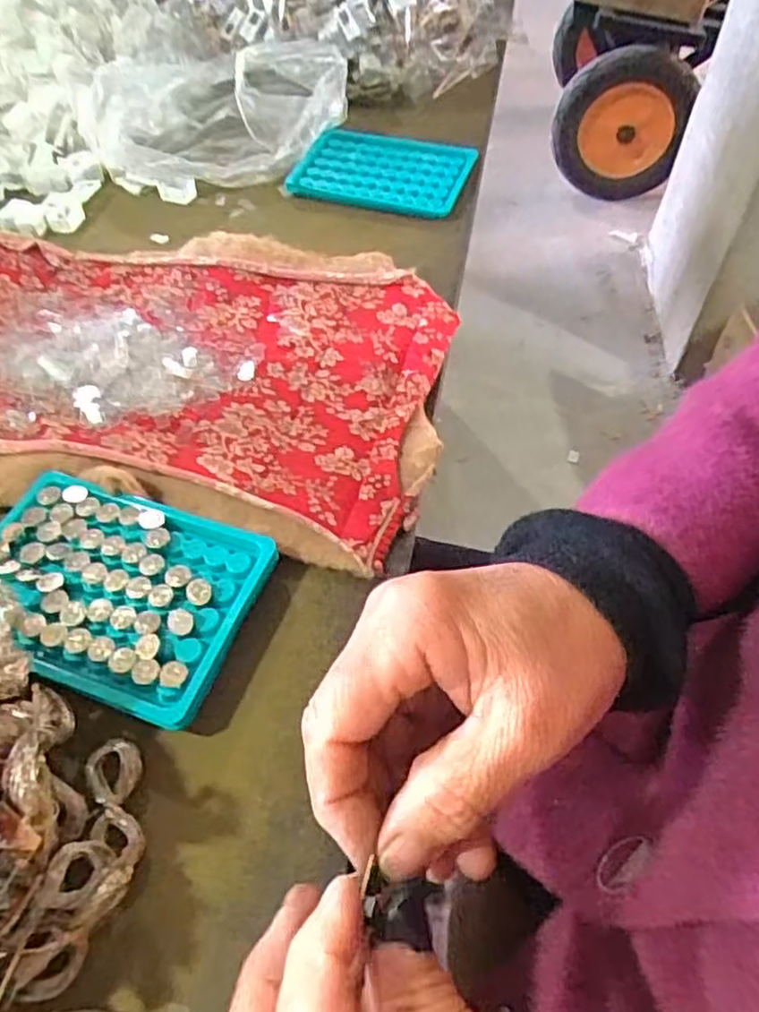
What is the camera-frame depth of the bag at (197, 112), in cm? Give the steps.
Edge pixels: (82, 132), (348, 102)
Actual size across the line of sight: about 21.2 cm
Size in the image = sqrt((348 - 82)^2 + (132 - 102)^2) = 268 px
Focal length: about 710 px
Distance = focal length * actual size / size in the image = 710 * 21.2 / 268 = 56.2 cm
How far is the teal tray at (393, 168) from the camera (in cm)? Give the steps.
Edge pixels: (297, 164), (464, 188)
Actual size across the line of sight: about 13.2 cm
Size in the image = sqrt((464 - 297)^2 + (188 - 164)^2) = 169 px
Distance = focal length * actual size / size in the image = 710 * 13.2 / 169 = 55.5 cm
